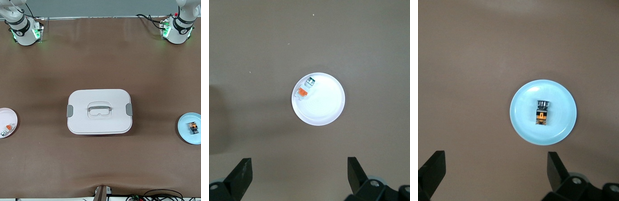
**Question:** Tell me the along-axis distance from the gripper's tips to the switch at pixel (541, 112). Roughly is fine. Tell me briefly.
**Answer:** 0.32m from the fingertips.

**Question:** am I lined up on the switch at pixel (541, 112) to within 0.05m
Write 1 for yes and 0 for no.
**Answer:** 0

**Question:** Is the plate at pixel (562, 98) located on the left relative to the gripper in this image? Write 1 for yes and 0 for no.
**Answer:** 0

**Question:** What is the remaining forward travel for the fingers to reach the plate at pixel (562, 98)? Roughly is fine. Tell me briefly.
**Answer:** 0.32m more.

